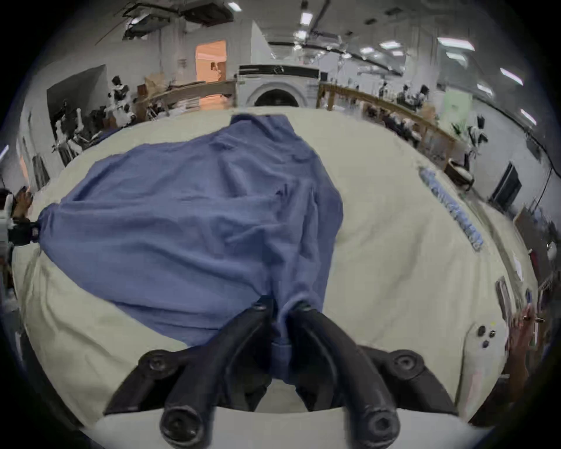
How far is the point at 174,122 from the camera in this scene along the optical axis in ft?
1.72

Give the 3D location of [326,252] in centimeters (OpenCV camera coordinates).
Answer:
(5.5, 3.3, 19.1)

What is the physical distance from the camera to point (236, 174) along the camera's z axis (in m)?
0.27

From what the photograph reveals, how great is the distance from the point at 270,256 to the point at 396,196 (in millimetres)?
230

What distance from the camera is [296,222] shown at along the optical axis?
206 millimetres

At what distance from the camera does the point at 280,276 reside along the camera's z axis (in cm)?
16.2

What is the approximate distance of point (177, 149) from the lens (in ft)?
0.98

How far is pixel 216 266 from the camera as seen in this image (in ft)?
0.57

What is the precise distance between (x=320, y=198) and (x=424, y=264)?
174 millimetres

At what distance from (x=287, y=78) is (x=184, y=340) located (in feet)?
4.47

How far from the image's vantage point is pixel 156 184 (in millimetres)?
263

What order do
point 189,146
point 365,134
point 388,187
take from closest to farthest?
point 388,187 → point 189,146 → point 365,134

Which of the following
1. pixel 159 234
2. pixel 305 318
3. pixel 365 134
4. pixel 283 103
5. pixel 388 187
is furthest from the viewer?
pixel 283 103

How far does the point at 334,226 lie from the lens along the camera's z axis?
8.51 inches

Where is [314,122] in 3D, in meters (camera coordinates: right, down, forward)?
(0.118, -0.350, 0.492)

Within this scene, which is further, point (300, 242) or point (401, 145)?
point (401, 145)

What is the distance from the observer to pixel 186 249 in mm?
187

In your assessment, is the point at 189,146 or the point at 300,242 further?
the point at 189,146

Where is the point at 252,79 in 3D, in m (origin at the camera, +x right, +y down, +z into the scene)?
(-0.196, -1.020, 0.867)

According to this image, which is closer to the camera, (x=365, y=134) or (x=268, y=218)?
(x=268, y=218)

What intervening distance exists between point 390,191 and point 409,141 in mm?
4041

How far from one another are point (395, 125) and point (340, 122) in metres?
4.04

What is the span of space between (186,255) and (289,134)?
34.5 cm
